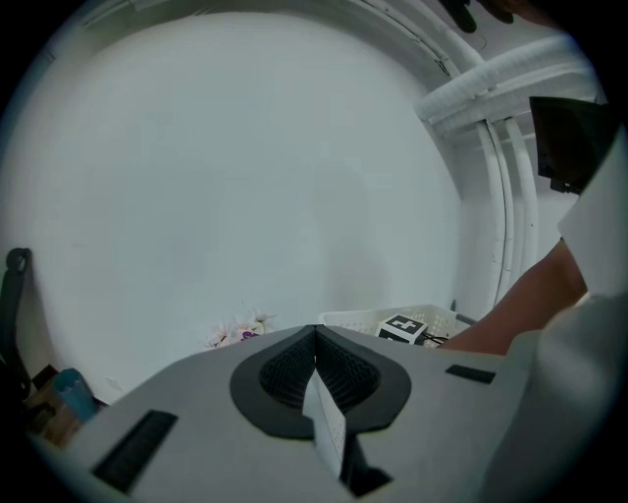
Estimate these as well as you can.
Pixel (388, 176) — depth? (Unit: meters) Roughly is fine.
0.49
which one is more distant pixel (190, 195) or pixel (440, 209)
pixel (440, 209)
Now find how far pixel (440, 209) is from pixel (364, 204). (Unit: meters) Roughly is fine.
0.55
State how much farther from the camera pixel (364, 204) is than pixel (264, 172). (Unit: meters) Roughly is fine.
0.11
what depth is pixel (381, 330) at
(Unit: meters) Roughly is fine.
0.22
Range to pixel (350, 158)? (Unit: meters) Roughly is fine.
0.43
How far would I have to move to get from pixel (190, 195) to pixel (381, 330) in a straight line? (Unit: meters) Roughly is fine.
0.51
